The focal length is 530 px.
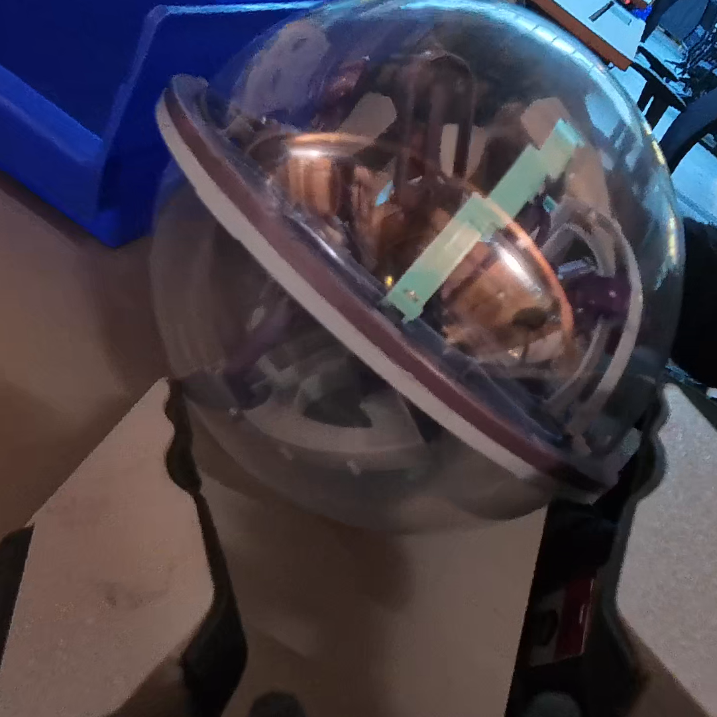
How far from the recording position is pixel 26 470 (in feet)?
0.575

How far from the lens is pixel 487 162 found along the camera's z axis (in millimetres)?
116

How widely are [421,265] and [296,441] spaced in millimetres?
45

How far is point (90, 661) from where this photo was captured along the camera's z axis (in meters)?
0.065

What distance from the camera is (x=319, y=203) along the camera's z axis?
113 mm

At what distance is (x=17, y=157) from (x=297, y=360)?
17.0 cm

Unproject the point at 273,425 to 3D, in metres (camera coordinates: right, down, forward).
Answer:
(-0.017, 0.015, 0.116)

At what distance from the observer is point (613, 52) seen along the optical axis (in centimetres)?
154.6

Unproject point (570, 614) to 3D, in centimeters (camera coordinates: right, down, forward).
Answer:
(14.2, 17.2, 32.4)

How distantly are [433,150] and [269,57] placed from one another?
4.4 cm

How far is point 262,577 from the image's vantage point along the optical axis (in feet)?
0.582

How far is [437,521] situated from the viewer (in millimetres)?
119

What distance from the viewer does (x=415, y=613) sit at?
187 mm

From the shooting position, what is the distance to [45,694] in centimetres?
6.2

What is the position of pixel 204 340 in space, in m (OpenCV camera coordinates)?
(-0.032, -0.003, 0.122)
